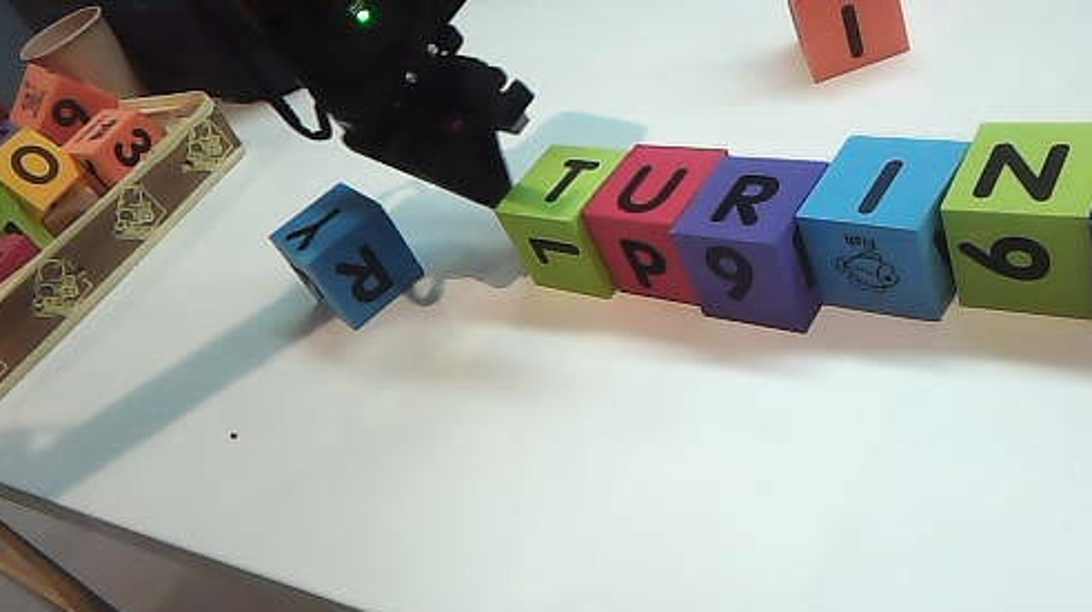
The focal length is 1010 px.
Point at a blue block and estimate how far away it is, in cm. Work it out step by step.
Position in the image: (871, 225)
Edges: (871, 309), (887, 139)
Size in pixels = √((887 − 871)² + (309 − 139)²) = 171 px
True size ≈ 6.8 cm
Depth = focal length × true size / size in pixels = 1010 × 6.8 / 171 = 40.2 cm
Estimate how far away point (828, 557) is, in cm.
33.9
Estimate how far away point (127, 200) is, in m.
0.694
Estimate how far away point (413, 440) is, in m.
0.462
